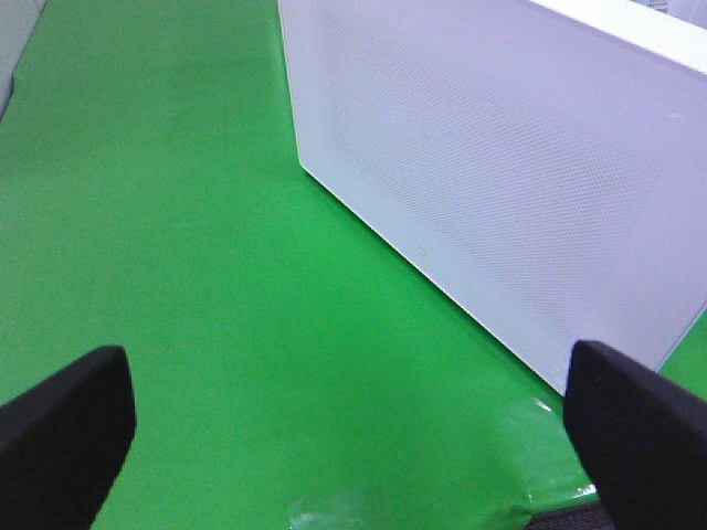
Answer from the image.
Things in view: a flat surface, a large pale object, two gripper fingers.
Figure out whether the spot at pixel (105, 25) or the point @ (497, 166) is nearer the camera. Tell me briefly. The point @ (497, 166) is nearer the lens.
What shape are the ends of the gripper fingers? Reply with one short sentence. They are blunt with rounded corners.
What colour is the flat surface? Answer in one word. Green
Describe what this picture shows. A large pale grey object with a finely dotted side sits on a green surface, with two dark gripper fingers reaching in from the left and right edges.
